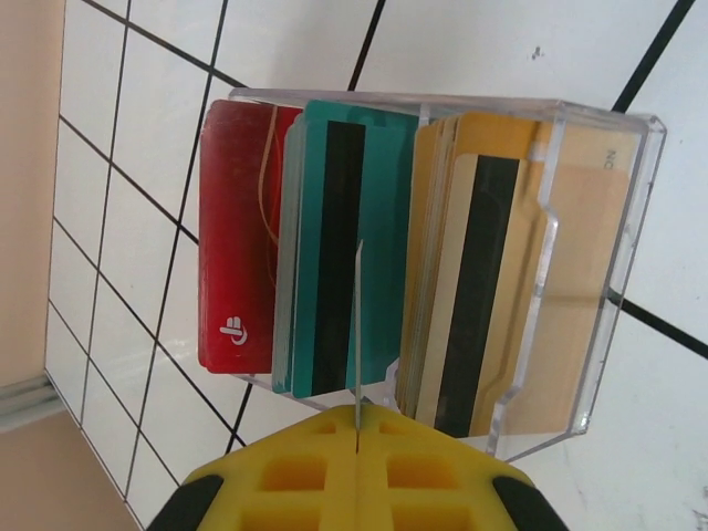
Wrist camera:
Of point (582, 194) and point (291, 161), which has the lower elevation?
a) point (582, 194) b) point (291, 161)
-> a
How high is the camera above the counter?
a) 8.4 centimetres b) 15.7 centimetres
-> b
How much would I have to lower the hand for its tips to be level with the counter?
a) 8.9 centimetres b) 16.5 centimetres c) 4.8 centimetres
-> a
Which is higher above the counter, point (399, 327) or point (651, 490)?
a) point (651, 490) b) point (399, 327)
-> b
